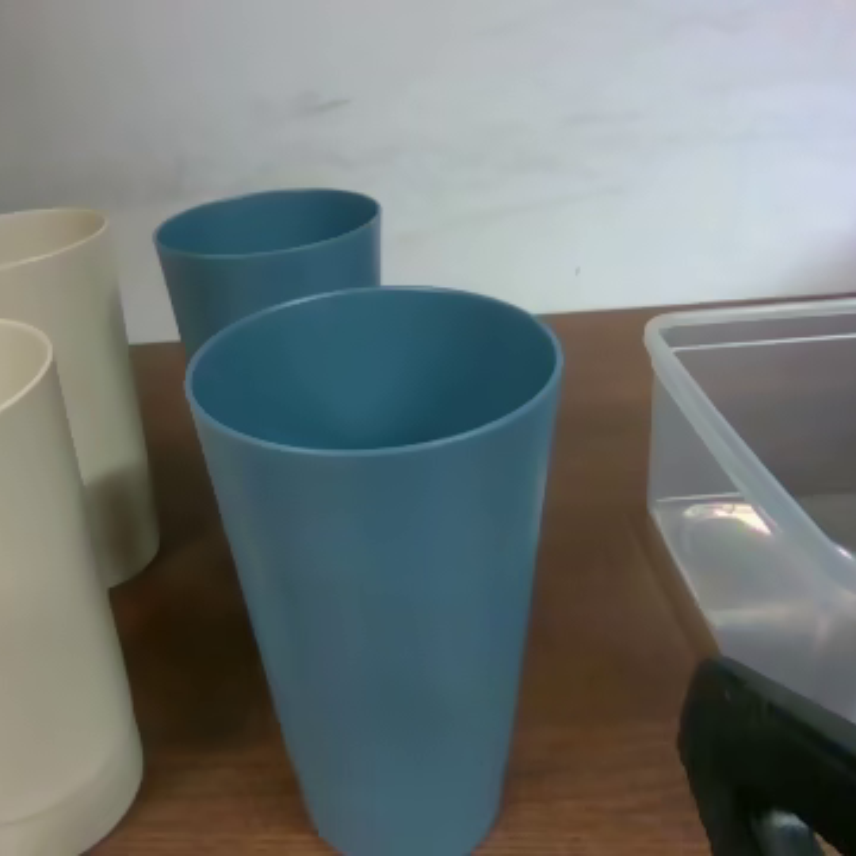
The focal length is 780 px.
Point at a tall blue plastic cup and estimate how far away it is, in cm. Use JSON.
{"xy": [374, 391], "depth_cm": 24.1}
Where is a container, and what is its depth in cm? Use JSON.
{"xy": [850, 593], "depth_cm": 21.1}
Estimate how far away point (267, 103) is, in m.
0.55
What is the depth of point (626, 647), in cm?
31.6
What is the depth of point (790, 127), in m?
0.54
